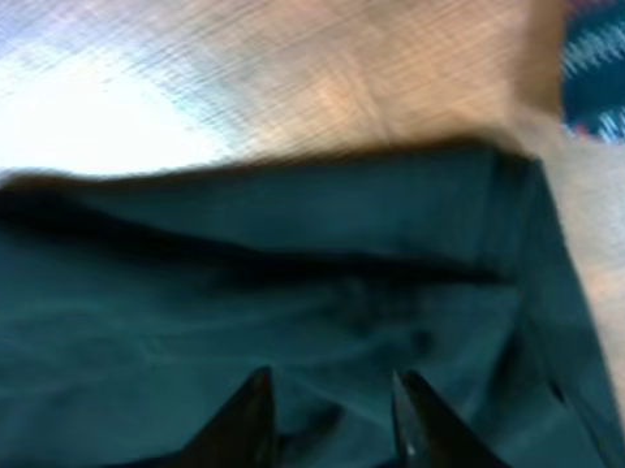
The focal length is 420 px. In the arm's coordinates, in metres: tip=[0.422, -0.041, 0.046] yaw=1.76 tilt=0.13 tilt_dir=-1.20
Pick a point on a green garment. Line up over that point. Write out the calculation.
Green garment: at (343, 271)
Where the gripper would land: (364, 269)
Gap right in the picture: about -0.007 m
Gap up in the picture: about -0.002 m
Picture right, in the arm's axes = (cos(yaw), sin(yaw)) = (cos(1.76), sin(1.76)) = (-0.188, 0.982)
Picture up, in the arm's axes = (-sin(yaw), cos(yaw)) = (-0.982, -0.188)
Move = gap right * picture right + gap up * picture up = -0.007 * (-0.188, 0.982) + (-0.002) * (-0.982, -0.188) = (0.003, -0.006) m
Goal = tip + move = (0.422, -0.041) + (0.003, -0.006) = (0.425, -0.047) m
Distance to move = sqrt(0.003^2 + (-0.006)^2) = 0.007 m
Lined up before the move (within 0.02 m)? 0.007 < 0.02, so yes
